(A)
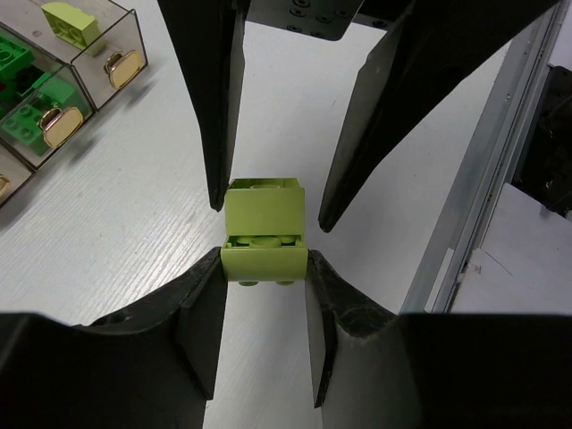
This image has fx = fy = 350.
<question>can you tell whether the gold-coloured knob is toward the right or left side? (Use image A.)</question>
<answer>Left.</answer>
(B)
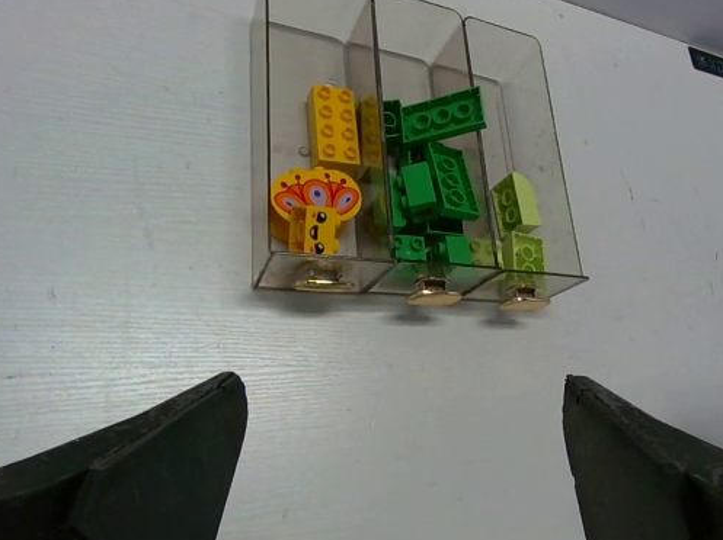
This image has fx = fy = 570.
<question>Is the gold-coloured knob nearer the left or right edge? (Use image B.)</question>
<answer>Right.</answer>
